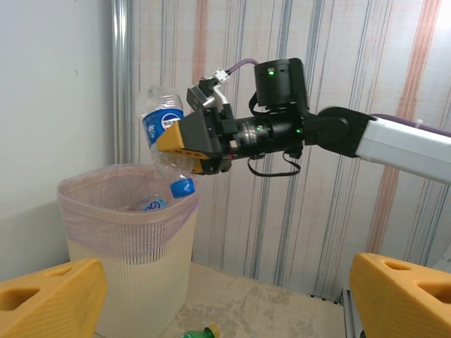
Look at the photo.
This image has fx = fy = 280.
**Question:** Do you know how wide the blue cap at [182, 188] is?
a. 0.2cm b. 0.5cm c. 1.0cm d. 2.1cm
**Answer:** d. 2.1cm

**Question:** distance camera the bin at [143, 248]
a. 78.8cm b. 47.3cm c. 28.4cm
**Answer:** b. 47.3cm

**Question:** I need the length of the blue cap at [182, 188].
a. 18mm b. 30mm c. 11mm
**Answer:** b. 30mm

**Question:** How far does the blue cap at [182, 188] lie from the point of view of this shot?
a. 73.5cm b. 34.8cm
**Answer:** b. 34.8cm

